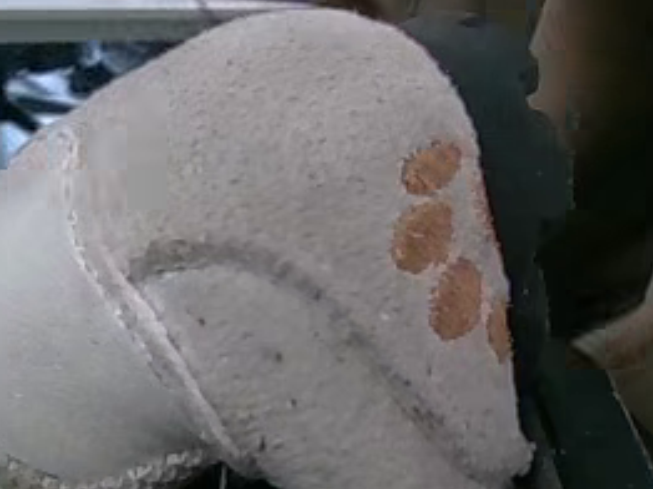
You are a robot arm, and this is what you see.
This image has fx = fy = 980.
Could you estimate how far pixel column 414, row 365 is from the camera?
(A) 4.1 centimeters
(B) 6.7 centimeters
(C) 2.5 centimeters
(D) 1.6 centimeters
B

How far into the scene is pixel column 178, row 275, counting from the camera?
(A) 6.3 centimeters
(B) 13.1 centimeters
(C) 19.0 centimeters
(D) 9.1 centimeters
A

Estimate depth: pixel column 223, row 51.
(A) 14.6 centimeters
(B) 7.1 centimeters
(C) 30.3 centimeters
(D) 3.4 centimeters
B

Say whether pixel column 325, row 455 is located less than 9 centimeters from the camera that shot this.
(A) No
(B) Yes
B

